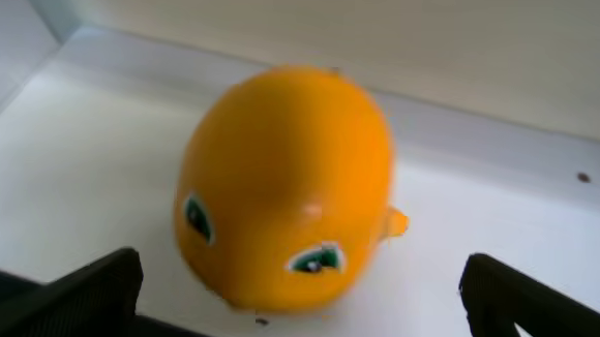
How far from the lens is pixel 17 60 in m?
0.23

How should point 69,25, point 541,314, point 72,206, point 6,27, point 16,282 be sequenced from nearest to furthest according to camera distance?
point 541,314
point 16,282
point 72,206
point 6,27
point 69,25

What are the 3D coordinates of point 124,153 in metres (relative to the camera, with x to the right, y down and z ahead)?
(-0.117, -0.010, 0.218)

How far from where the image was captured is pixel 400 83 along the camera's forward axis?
0.25m

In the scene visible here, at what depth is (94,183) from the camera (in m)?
0.20

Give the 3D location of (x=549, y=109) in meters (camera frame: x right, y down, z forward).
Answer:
(0.174, -0.041, 0.242)

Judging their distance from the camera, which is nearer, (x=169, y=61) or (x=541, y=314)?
(x=541, y=314)

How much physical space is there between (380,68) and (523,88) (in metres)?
0.10

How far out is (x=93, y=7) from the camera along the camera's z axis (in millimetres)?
261

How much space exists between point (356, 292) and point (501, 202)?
0.379 feet

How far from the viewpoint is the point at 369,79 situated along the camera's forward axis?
0.26m

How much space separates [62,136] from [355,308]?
219 millimetres

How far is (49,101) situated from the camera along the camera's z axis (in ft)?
0.77

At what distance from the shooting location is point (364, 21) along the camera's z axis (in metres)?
0.22

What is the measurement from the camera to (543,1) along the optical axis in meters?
0.18

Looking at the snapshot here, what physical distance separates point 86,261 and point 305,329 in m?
0.13

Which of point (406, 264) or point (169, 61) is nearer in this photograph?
point (406, 264)
